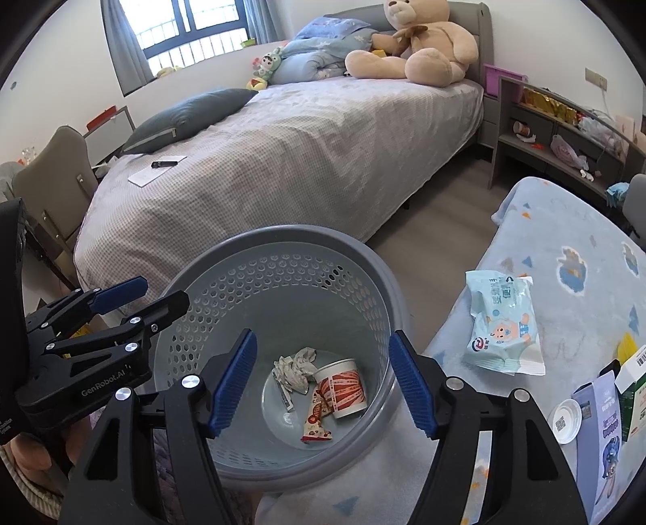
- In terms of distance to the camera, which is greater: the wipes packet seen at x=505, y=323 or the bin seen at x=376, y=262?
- the bin
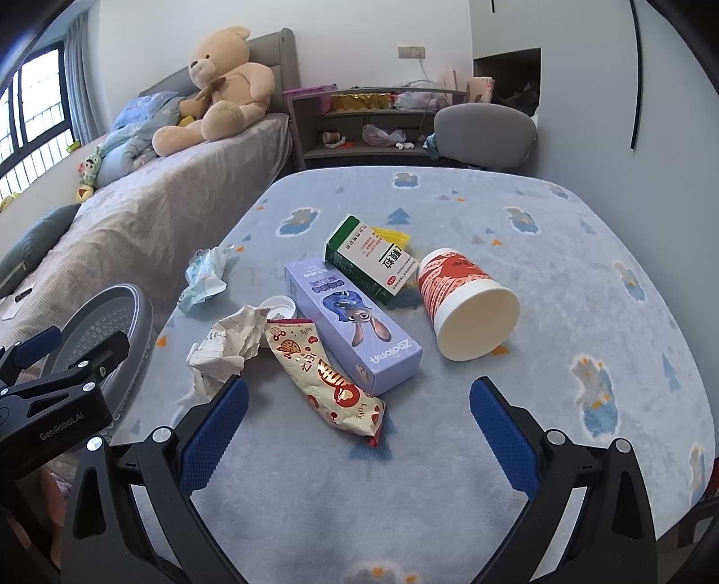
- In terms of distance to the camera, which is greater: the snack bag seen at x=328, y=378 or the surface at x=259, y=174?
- the surface at x=259, y=174
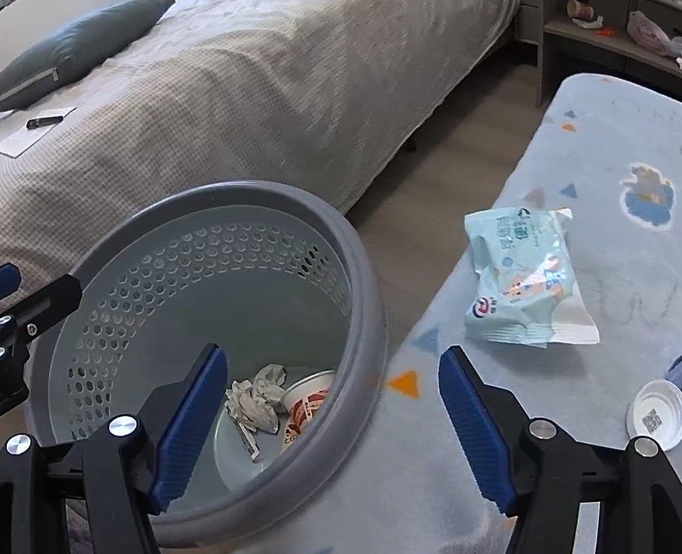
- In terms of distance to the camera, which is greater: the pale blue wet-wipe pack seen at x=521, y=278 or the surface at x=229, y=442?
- the surface at x=229, y=442
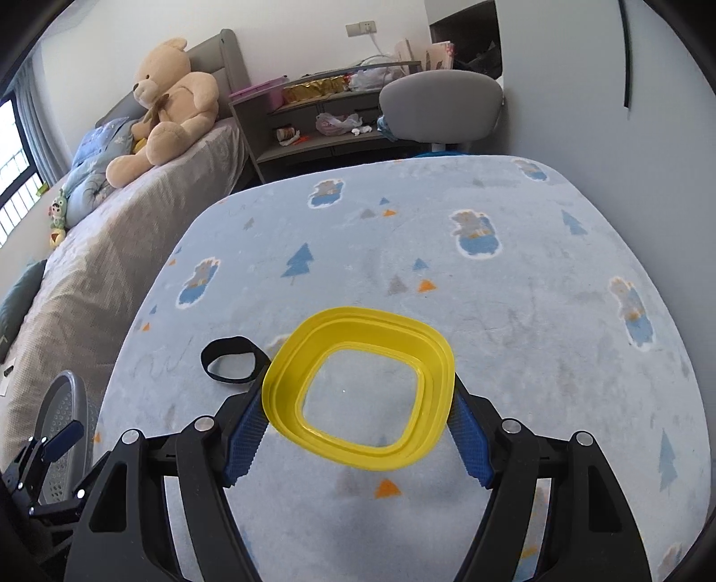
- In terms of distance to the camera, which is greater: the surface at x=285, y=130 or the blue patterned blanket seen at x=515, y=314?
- the surface at x=285, y=130
